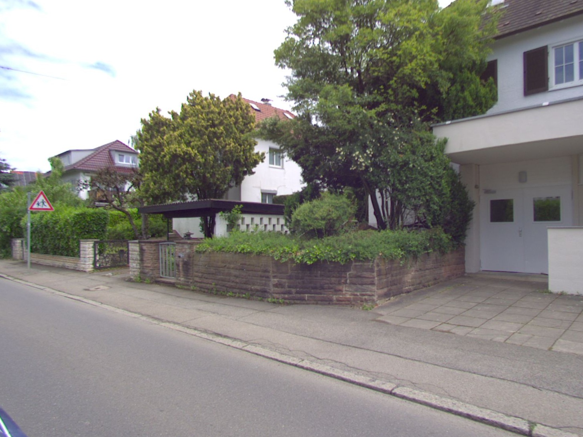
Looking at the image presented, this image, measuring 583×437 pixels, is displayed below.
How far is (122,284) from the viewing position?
11.6 m

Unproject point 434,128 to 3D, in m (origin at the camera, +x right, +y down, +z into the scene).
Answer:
(3.84, -2.33, 10.52)

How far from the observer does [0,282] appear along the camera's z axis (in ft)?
45.2

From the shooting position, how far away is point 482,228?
1051 cm

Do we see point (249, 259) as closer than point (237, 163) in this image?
Yes

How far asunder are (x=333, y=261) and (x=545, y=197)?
5.97m

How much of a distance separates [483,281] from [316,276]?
4.15 meters

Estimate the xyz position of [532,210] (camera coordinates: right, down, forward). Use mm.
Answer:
(6013, -202, 9654)

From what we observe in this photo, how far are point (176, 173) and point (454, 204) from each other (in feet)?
40.5

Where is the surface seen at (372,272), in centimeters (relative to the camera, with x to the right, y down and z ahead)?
(149, 96, 723)

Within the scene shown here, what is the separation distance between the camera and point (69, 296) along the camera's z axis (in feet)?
33.6

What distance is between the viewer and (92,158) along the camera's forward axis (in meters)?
40.5

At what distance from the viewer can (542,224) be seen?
9.48m

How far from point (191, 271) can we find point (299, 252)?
11.1 ft

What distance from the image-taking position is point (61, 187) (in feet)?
85.0

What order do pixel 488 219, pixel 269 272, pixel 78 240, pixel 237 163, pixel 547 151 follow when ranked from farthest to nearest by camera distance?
pixel 237 163 > pixel 78 240 > pixel 488 219 > pixel 547 151 > pixel 269 272

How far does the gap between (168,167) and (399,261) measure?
12781 millimetres

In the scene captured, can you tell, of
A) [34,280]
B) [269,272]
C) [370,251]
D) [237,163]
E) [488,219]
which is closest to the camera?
[370,251]

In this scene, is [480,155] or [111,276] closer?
[480,155]

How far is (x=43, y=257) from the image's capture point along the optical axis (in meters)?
18.6

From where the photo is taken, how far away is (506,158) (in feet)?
32.2

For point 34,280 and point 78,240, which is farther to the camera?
point 78,240

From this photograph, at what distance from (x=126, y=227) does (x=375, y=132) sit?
60.3 ft
